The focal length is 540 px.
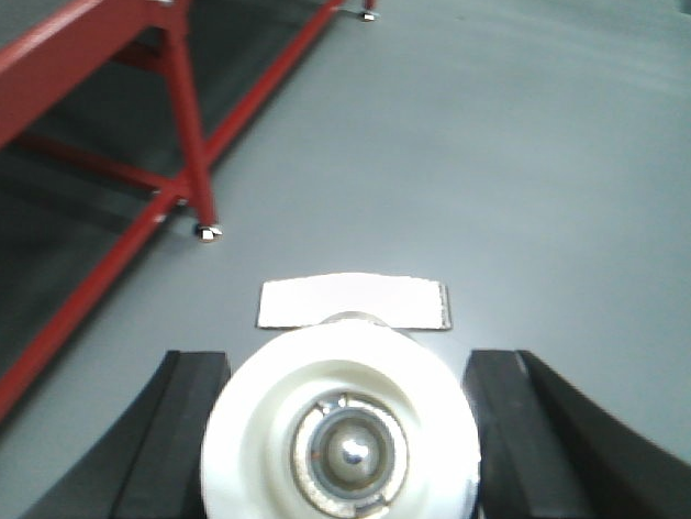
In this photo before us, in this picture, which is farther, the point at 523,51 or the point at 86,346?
the point at 523,51

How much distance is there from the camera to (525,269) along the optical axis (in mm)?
1543

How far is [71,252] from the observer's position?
1424 mm

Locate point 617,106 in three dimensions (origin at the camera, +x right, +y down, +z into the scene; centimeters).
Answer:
(99.0, -55.9, 197.3)

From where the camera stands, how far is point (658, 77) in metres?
2.179

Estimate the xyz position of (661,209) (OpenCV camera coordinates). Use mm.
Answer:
(952, -151, 1644)

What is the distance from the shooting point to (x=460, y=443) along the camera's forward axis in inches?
4.03

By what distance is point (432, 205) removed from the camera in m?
1.594

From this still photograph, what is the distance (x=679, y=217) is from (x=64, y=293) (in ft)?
5.641

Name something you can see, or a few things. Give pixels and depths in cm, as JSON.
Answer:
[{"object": "white round valve", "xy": [271, 437], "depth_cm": 10.2}]

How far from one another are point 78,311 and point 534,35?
6.676 ft

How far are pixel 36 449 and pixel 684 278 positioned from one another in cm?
163.8

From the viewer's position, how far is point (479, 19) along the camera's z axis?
2.318 meters

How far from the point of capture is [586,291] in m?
1.536

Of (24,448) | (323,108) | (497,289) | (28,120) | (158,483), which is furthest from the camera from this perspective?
(323,108)

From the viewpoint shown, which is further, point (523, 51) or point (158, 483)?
point (523, 51)

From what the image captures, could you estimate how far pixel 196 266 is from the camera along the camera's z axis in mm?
1447
